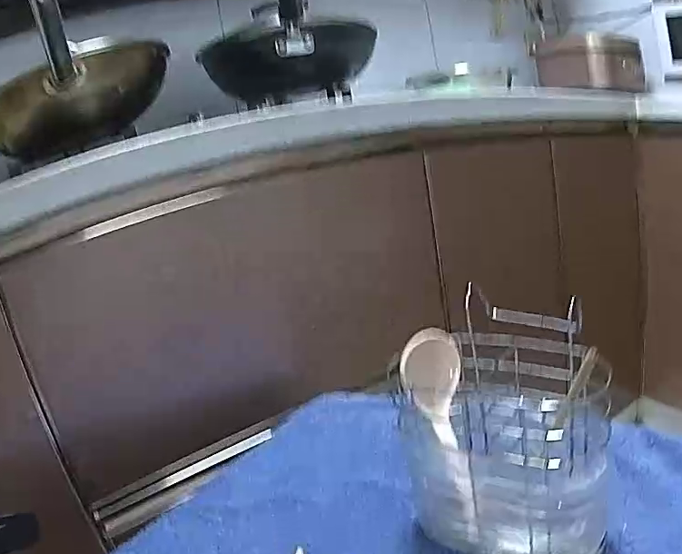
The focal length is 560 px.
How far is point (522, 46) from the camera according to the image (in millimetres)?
1632

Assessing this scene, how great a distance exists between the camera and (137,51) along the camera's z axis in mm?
729

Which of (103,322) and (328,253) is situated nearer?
(103,322)

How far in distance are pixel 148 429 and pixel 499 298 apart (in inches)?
22.71

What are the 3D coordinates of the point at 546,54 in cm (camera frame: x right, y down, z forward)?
(57.4, -69.6, 149.8)

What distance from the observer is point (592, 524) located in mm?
298

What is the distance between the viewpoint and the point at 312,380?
718 millimetres

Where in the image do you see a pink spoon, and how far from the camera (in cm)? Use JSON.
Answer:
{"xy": [429, 369], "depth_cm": 36.9}

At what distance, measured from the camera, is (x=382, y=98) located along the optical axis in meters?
0.725

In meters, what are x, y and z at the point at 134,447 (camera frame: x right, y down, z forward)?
(-0.243, 0.185, 0.598)

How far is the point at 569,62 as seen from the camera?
1.426m

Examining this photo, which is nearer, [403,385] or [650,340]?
[403,385]

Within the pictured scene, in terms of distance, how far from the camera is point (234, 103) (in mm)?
1207

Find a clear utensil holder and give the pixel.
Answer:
(512, 490)

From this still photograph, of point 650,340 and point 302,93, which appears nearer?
point 302,93

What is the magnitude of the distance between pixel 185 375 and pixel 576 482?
466mm

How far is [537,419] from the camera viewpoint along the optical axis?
0.301 m

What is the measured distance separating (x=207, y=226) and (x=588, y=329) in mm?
776

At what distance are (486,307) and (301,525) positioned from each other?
545 mm
